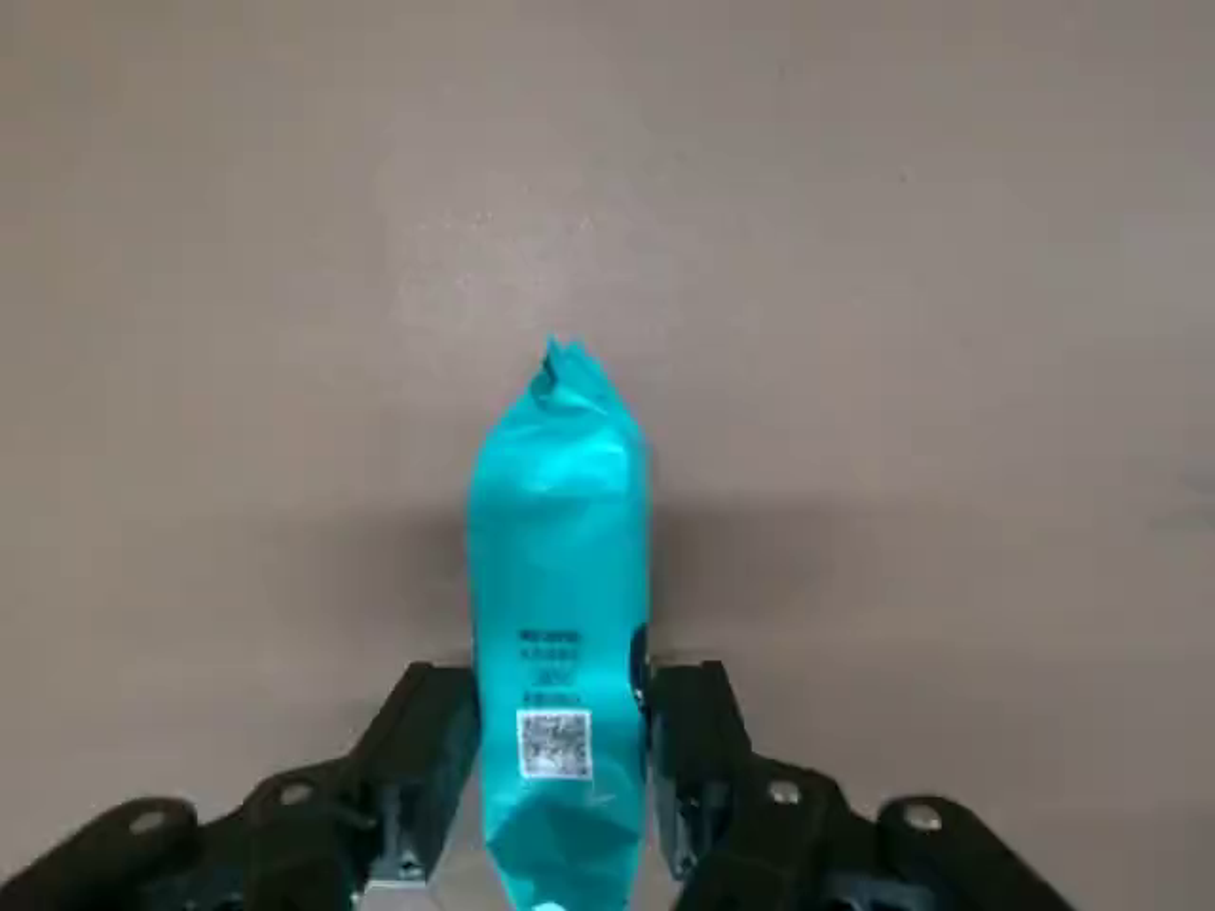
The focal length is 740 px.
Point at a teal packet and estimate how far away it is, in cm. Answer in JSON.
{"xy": [559, 501], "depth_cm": 14.2}
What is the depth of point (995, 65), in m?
0.186
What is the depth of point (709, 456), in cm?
19.1
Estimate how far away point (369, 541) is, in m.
0.188
